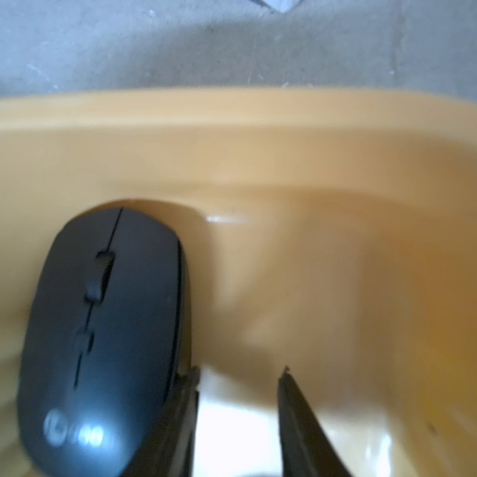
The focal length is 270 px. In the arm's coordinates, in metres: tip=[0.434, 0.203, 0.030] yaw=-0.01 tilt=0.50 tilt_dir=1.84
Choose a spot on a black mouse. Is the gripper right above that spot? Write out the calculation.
Black mouse: pixel (106, 346)
Where the gripper would land: (238, 374)
Error right in the image ~ -0.039 m
Error up in the image ~ 0.018 m
Image right, in the arm's axes = (cos(yaw), sin(yaw)) = (cos(-0.01), sin(-0.01)) = (1.000, -0.010)
Image up, in the arm's axes = (-sin(yaw), cos(yaw)) = (0.010, 1.000)
Move = error right * image right + error up * image up = -0.039 * (1.000, -0.010) + 0.018 * (0.010, 1.000) = (-0.039, 0.018) m
New position = tip + move = (0.434, 0.203) + (-0.039, 0.018) = (0.395, 0.221) m
Length of the move = sqrt((-0.039)**2 + 0.018**2) = 0.043 m
Lined up (within 0.02 m)? 0.043 >= 0.02, so no
